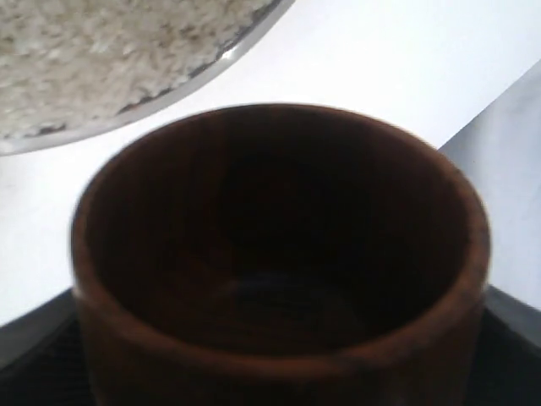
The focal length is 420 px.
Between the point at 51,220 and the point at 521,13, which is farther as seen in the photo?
the point at 521,13

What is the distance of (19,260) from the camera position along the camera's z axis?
0.679 feet

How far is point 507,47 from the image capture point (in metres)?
0.387

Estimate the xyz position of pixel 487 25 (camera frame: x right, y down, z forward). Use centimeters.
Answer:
(17.4, -12.8, 33.6)

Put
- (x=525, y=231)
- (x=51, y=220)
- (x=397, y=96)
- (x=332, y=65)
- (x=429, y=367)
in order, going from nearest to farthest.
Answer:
(x=429, y=367), (x=51, y=220), (x=332, y=65), (x=397, y=96), (x=525, y=231)

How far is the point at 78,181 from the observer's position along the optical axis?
0.195 m

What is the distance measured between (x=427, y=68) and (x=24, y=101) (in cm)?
28.5

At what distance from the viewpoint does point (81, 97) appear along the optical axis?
0.132m

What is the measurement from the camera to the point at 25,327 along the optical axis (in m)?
0.077

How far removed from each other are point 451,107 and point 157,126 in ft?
1.011

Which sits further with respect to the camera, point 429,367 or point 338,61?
point 338,61

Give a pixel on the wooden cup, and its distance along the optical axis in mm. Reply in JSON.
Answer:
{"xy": [279, 255], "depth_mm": 112}

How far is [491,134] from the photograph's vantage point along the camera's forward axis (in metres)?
0.658

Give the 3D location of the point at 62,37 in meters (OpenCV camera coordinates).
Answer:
(-0.058, -0.042, 0.118)

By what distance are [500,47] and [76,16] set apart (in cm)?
37.8

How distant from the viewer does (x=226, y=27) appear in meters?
0.150

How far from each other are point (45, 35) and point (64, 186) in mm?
94

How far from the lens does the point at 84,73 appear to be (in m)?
0.128
